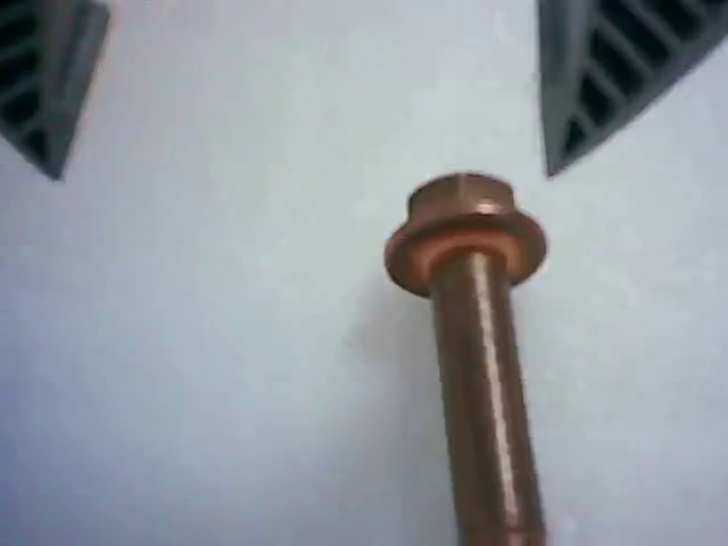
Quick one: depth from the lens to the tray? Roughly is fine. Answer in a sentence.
I can't find the tray in this picture.
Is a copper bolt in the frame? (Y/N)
Y
